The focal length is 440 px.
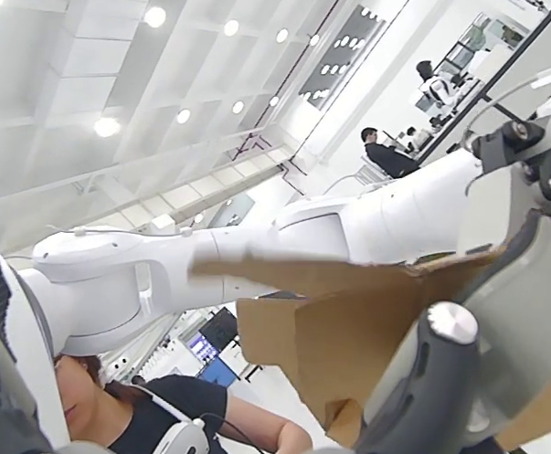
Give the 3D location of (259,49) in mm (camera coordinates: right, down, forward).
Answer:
(-212, -2325, 5532)

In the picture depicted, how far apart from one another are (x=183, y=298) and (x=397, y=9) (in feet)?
18.913

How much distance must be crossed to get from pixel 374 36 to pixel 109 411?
5.658 m

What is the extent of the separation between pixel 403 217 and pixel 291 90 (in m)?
6.014

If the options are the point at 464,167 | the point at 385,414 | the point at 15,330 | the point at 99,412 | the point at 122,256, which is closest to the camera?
the point at 385,414

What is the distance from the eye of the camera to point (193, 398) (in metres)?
0.867

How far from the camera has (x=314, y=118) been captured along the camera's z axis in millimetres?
5981

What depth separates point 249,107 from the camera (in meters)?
6.267

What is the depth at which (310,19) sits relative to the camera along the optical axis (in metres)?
5.748

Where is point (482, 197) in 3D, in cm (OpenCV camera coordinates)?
(8.5, -1.3, 18.7)

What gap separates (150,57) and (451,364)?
4863 mm

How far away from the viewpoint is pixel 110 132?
4.790m

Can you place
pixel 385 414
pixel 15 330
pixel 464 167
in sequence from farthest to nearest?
pixel 464 167, pixel 15 330, pixel 385 414

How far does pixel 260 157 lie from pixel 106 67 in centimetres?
255.9

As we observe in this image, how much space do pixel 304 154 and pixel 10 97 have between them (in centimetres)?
365.9

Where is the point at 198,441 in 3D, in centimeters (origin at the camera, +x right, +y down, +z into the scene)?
(-13.5, 37.1, 77.2)

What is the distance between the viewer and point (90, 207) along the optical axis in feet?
17.742

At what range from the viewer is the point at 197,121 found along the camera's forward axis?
5708 mm

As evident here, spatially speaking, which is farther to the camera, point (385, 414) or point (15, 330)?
point (15, 330)

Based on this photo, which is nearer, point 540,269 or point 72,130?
point 540,269

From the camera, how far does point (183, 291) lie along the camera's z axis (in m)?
0.489

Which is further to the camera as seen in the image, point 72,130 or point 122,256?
point 72,130

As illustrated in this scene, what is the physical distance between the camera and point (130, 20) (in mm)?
3921
